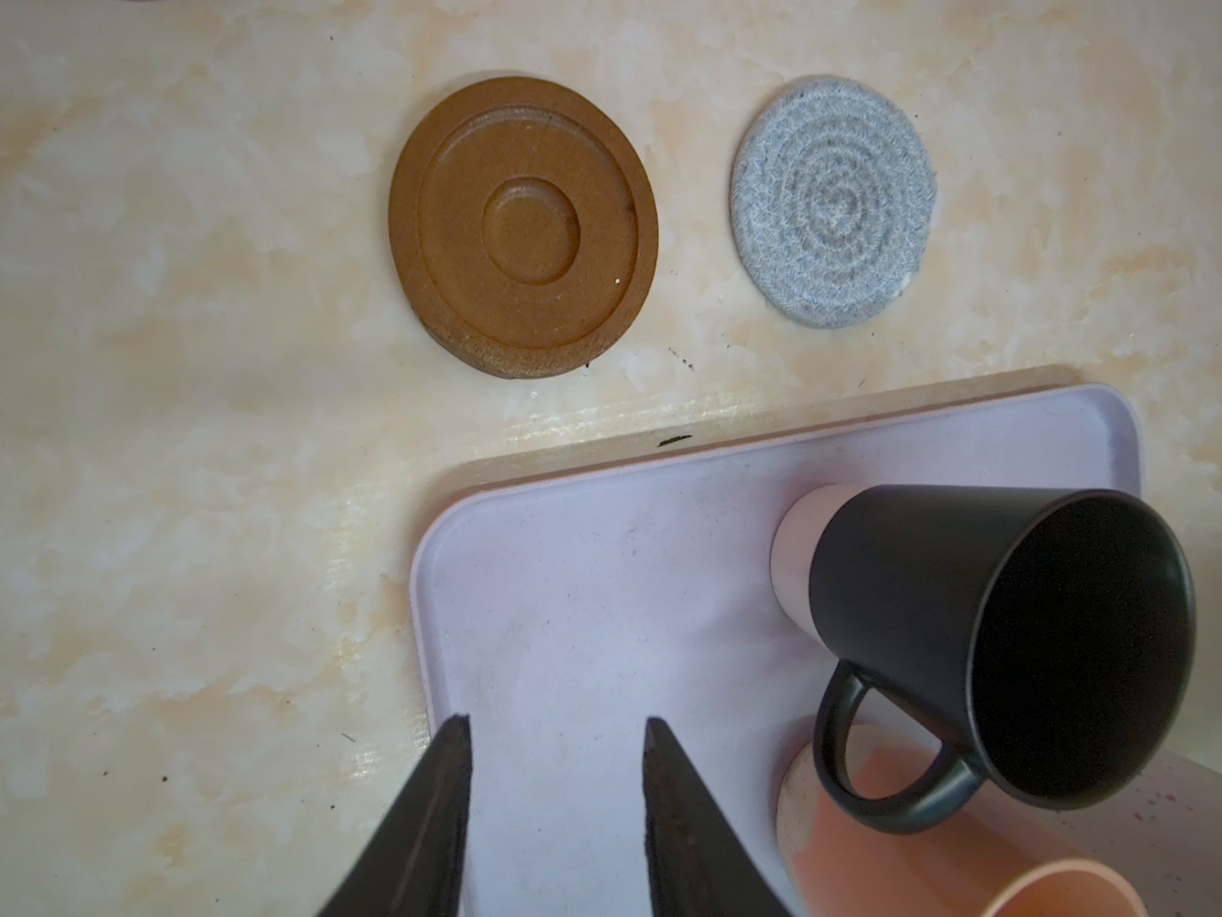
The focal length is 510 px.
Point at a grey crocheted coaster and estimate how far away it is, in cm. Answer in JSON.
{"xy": [833, 189], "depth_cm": 23.7}
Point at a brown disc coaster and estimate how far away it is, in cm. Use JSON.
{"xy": [522, 212], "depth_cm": 20.9}
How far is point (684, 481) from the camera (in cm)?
23.1
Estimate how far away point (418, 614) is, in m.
0.20
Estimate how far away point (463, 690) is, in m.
0.21
